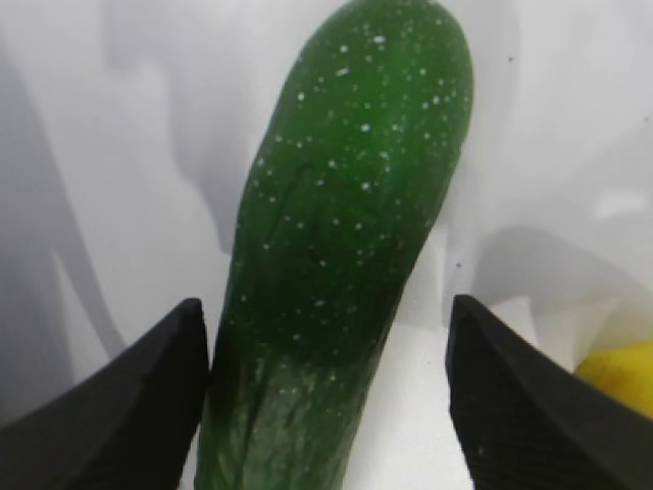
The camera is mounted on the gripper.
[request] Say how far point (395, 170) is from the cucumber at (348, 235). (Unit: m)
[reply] About 0.015 m.
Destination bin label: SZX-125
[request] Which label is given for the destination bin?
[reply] SZX-125
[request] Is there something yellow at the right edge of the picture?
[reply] Yes, there is.
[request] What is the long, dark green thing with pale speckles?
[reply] It looks like a cucumber.
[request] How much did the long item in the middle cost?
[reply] Can't tell from the photo.
